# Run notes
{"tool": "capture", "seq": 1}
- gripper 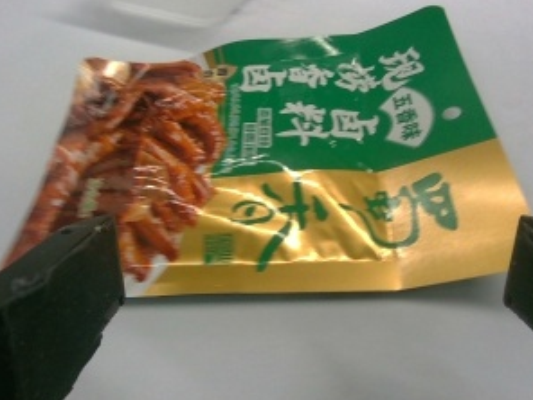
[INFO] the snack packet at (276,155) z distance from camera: 19 centimeters
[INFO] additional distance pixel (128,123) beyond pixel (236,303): 5 centimeters
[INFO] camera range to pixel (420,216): 17 centimeters
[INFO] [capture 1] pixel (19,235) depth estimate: 19 centimeters
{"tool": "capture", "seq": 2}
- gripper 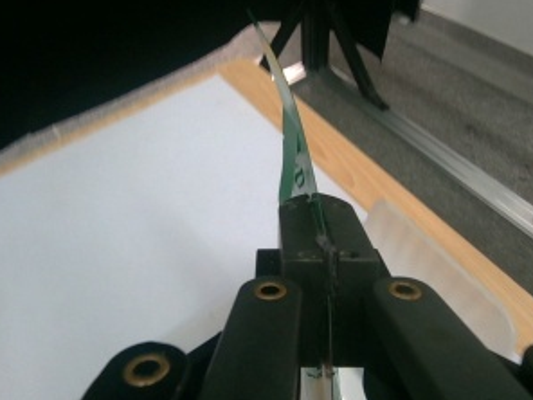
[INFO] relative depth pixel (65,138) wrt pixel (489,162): -74 centimeters
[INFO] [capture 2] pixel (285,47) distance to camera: 160 centimeters
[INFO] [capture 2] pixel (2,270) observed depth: 38 centimeters
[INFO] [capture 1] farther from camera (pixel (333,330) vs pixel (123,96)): pixel (123,96)
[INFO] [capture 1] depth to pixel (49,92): 27 centimeters
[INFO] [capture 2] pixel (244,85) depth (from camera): 52 centimeters
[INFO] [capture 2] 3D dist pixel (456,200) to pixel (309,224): 120 centimeters
